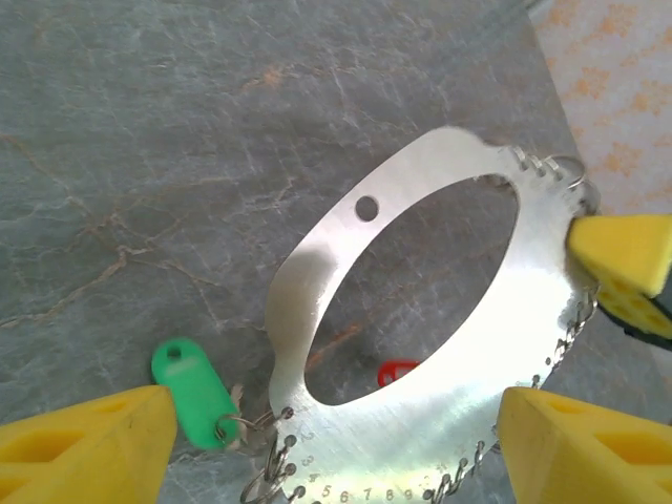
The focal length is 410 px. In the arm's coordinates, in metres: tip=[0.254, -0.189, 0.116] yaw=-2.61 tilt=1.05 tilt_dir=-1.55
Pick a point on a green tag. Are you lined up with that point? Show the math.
Green tag: at (195, 390)
Going straight down, the gripper lands at: (190, 415)
Error right in the image ≈ 0.001 m
Error up in the image ≈ 0.009 m
Image right, in the arm's axes = (cos(yaw), sin(yaw)) = (cos(-2.61), sin(-2.61)) = (-0.862, -0.507)
Image up, in the arm's axes = (-sin(yaw), cos(yaw)) = (0.507, -0.862)
Move = error right × image right + error up × image up = 0.001 × (-0.862, -0.507) + 0.009 × (0.507, -0.862) = (0.004, -0.008) m
Goal = tip + move = (0.254, -0.189) + (0.004, -0.008) = (0.258, -0.197) m
Distance to move = √(0.004² + (-0.008)²) = 0.009 m
Lined up (within 0.02 m)? 0.009 < 0.02, so yes
